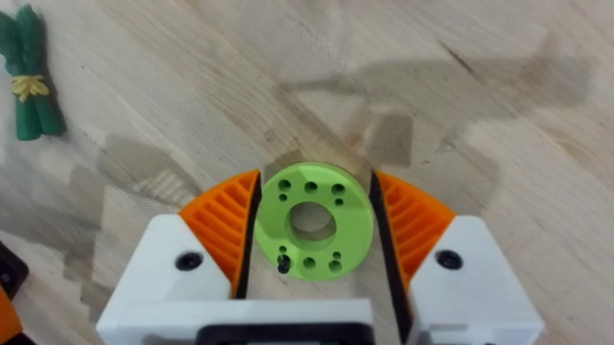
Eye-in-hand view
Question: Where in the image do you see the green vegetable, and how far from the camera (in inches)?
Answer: (31, 71), 10.8 in

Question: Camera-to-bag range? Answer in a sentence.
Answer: I'd need a view that shows the bag, and this one doesn't.

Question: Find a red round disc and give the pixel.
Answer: I can't tell, because I don't see any red round disc.

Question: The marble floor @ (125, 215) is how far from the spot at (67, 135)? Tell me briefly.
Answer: No marble floor in view, so I can't say.

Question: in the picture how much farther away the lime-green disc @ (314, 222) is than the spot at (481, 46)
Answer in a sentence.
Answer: The offset in depth of the lime-green disc @ (314, 222) relative to the spot at (481, 46) is 1.8 in.

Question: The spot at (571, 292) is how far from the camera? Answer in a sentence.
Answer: The photo places the spot at (571, 292) at a depth of 9.9 in.

